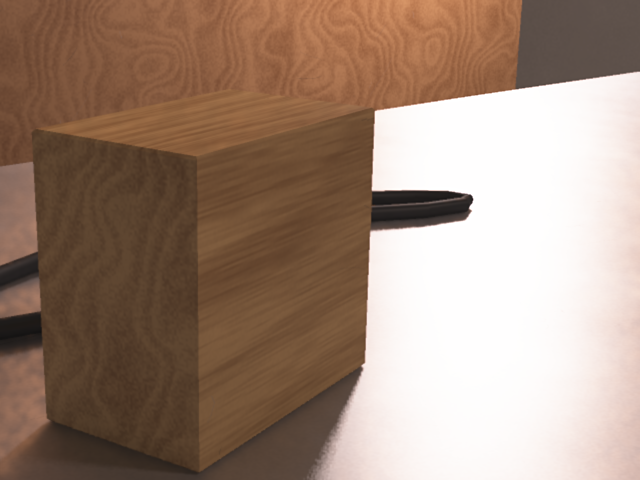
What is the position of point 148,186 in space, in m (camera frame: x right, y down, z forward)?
(-0.030, -0.009, 0.194)

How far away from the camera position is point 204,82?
0.831 metres

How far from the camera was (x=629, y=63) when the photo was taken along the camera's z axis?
11.631 ft

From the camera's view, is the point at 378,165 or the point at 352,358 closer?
the point at 352,358

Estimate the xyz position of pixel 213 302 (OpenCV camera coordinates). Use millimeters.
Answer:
(-19, 11, 198)

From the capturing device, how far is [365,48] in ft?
3.084

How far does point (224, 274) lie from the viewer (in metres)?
0.200

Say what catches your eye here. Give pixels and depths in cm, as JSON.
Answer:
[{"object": "block", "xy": [201, 266], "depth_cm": 19.3}]

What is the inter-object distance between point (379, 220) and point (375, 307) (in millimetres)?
82

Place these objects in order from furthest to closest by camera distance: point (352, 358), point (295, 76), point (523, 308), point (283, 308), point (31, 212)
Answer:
point (295, 76) > point (31, 212) > point (523, 308) > point (352, 358) > point (283, 308)

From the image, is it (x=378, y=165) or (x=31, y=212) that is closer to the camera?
(x=31, y=212)

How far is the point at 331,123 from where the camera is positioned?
22.3 centimetres

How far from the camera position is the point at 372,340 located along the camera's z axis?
0.884 ft

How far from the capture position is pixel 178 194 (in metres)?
0.191

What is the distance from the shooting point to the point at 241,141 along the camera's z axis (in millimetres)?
200

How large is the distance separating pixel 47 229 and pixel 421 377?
0.091 m

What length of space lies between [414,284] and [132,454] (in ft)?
0.397

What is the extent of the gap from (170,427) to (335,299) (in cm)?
5.0
